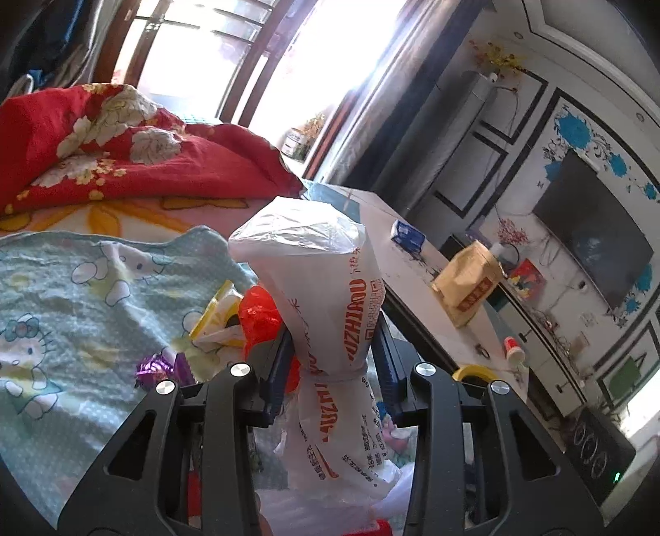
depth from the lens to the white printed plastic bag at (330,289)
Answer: 0.10 m.
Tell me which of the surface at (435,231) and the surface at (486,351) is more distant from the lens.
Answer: The surface at (435,231).
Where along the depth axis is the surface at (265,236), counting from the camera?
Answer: 0.10 m.
